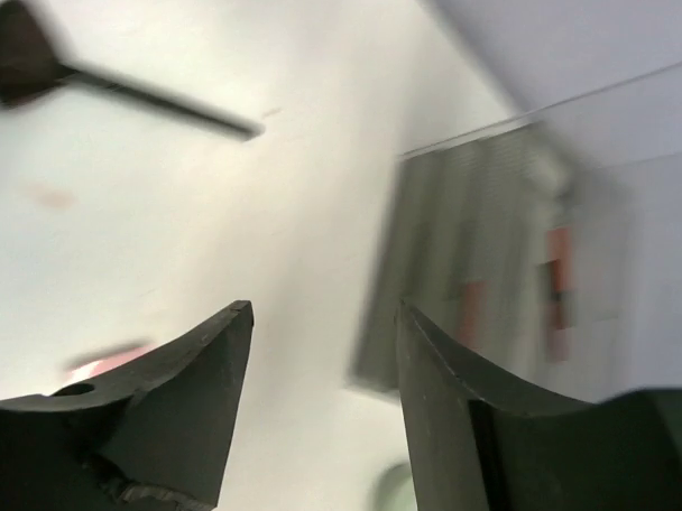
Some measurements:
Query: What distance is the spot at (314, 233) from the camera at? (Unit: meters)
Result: 0.407 m.
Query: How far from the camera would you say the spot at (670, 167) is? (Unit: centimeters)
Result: 61.3 cm.
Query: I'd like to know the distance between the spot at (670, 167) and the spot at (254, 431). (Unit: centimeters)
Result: 65.0 cm.
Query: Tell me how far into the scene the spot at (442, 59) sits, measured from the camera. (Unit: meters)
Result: 0.519 m.
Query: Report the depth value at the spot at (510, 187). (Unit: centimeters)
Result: 36.3 cm.
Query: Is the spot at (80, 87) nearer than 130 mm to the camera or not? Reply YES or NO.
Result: NO.
